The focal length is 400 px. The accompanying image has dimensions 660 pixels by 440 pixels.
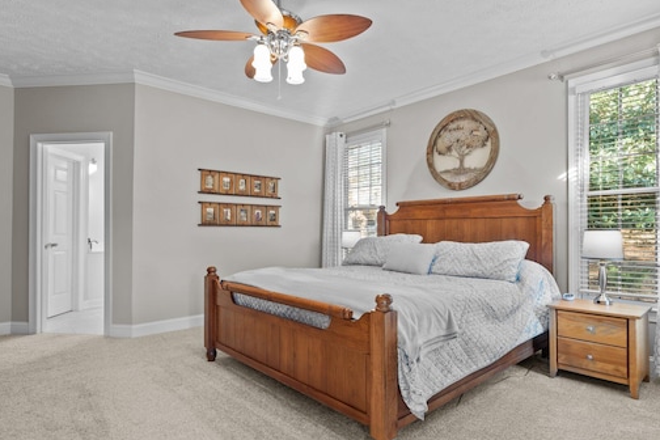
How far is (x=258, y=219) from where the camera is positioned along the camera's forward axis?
5018 millimetres

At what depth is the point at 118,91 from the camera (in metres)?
4.20

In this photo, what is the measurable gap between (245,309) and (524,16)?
295 centimetres

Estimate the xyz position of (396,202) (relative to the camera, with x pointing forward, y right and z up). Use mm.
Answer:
(4723, 796, 207)

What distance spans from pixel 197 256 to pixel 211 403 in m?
2.34

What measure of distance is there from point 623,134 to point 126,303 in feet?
15.5

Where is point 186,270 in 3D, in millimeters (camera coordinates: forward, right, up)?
(4459, -1576, -562)

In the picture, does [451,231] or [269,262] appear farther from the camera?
[269,262]

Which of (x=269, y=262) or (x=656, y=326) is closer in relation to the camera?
(x=656, y=326)

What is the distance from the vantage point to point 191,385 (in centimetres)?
274

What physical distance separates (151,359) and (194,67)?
2705 millimetres

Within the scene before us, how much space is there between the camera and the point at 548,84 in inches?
136

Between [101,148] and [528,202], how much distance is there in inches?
224

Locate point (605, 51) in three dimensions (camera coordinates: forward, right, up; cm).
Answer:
(313, 222, 135)

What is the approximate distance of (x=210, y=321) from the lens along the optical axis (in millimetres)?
3257

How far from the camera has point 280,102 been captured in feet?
16.4

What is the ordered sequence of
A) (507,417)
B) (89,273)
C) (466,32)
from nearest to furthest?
(507,417)
(466,32)
(89,273)

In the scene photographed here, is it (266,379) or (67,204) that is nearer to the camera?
(266,379)

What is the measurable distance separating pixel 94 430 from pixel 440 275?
2523mm

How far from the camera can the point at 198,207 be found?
14.9ft

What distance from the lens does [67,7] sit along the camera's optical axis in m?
2.93

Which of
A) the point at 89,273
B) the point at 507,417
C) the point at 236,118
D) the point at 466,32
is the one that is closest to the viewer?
the point at 507,417

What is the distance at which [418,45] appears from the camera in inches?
133
